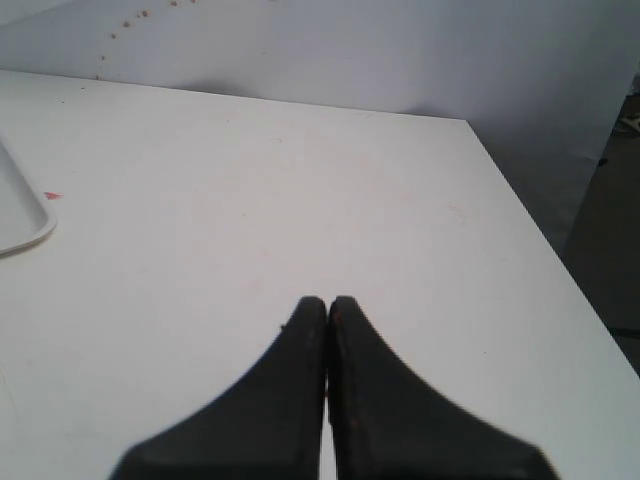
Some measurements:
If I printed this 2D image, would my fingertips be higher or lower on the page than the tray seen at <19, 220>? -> lower
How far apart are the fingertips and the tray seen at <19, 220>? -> 38.1 cm
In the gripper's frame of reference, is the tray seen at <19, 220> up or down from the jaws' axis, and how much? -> 7.0 cm down
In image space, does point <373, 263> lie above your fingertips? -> yes
